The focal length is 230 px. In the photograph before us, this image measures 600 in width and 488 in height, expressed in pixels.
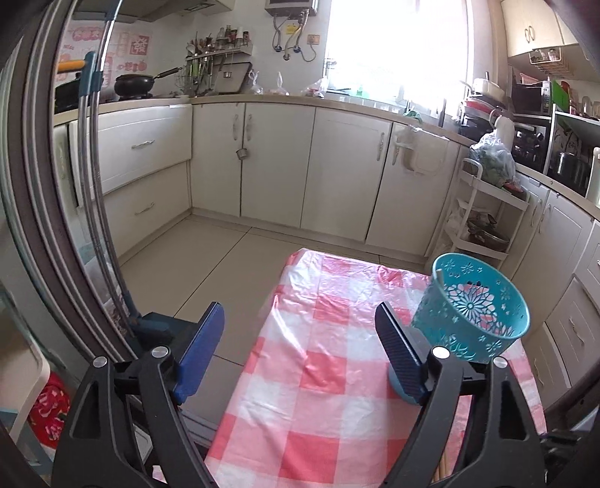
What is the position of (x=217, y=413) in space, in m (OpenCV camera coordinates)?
(-0.232, 0.488, 0.503)

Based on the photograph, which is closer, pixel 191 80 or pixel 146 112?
pixel 146 112

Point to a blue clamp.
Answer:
(87, 80)

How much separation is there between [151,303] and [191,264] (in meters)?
0.300

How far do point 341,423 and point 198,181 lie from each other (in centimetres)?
140.6

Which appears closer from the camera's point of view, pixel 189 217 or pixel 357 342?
pixel 357 342

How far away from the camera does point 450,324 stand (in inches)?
5.99

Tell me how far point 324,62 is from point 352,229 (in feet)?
3.869

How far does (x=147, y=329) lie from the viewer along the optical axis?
0.458 m

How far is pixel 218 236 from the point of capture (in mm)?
1274

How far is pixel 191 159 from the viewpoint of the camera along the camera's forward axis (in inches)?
48.21

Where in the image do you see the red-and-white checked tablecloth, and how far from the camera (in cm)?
(319, 383), 23.5 cm

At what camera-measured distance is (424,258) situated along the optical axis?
1190 millimetres

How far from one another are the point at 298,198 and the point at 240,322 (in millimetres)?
705

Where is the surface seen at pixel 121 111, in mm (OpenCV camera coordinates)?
(-716, -537, 610)

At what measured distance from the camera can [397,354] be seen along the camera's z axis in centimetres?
8.3

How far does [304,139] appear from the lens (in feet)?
3.434

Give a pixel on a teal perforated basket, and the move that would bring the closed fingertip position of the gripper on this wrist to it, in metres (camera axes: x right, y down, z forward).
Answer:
(473, 312), offset (0.223, 0.052, 0.092)

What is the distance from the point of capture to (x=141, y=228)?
0.991 metres

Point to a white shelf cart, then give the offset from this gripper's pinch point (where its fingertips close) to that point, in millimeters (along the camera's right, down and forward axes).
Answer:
(484,225), offset (896, -122, 714)

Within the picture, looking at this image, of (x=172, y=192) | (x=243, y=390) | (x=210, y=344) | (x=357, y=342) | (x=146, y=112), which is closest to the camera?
(x=210, y=344)
